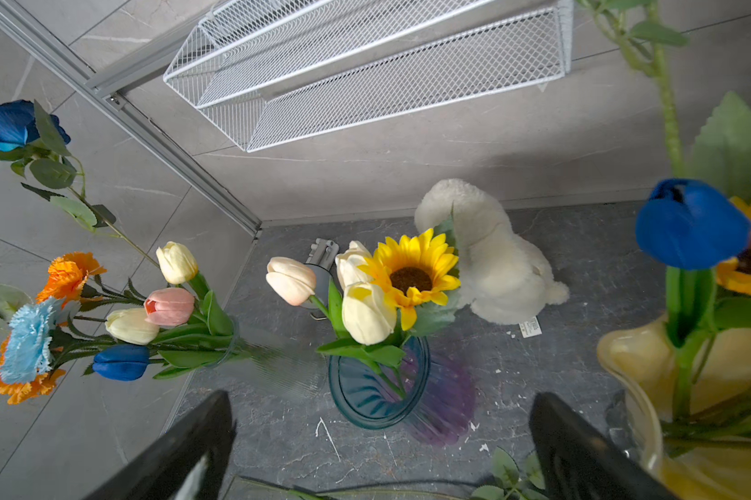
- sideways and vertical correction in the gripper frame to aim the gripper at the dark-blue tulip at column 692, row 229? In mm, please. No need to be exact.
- right 132 mm and up 29 mm
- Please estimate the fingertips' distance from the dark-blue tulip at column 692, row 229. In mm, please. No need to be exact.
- roughly 147 mm
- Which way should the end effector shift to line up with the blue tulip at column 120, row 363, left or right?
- left
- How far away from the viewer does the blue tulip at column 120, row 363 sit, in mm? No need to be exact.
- roughly 288 mm
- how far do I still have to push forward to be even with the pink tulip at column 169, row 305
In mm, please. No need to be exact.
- roughly 167 mm
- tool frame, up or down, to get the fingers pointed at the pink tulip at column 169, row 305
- down
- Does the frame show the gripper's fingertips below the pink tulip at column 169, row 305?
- yes
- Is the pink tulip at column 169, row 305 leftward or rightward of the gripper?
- left
